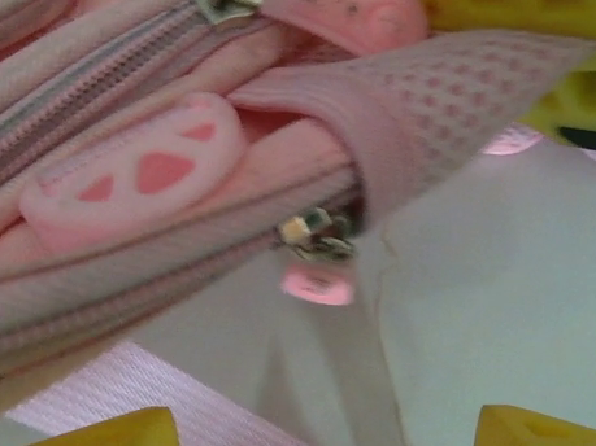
pixel x=575, y=292 camera distance: 7.5in
pixel x=505, y=357 camera distance: 7.0in
pixel x=409, y=383 camera distance: 6.7in
